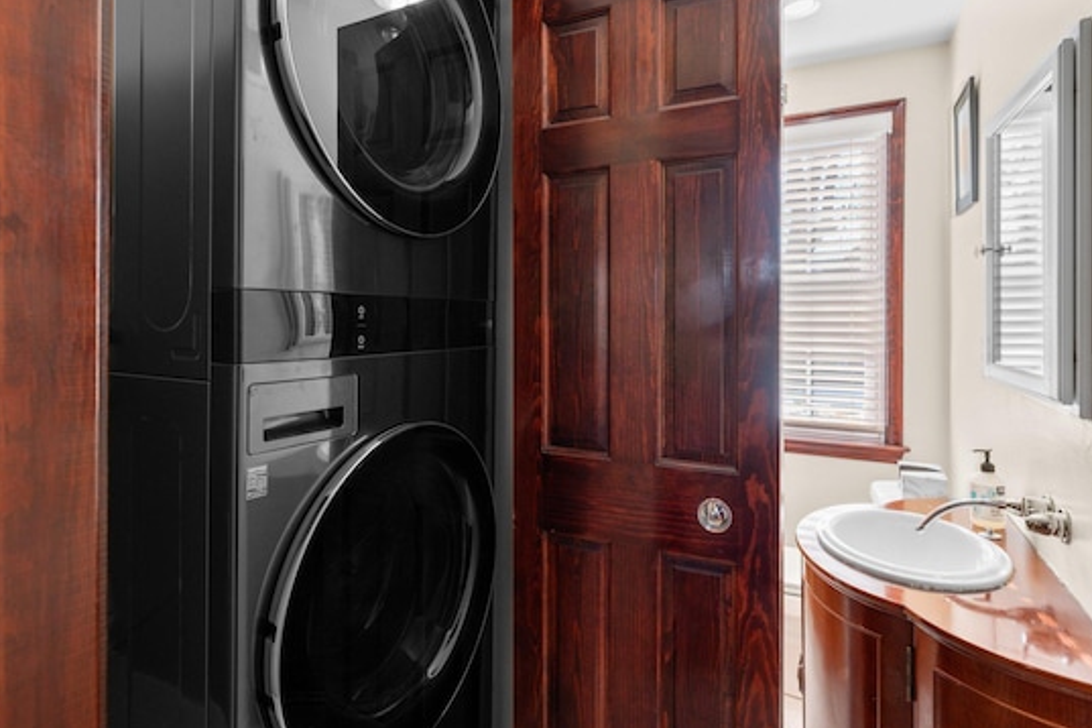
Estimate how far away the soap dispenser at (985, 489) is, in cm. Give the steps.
Endpoints: (988, 448), (989, 537)
True span ≈ 26.4 cm
Apparent span = √((989 - 988)² + (537 - 448)²) = 89 px
Focal length ≈ 660 px
Depth = focal length × true span / apparent span = 660 × 26.4 / 89 = 195.8 cm
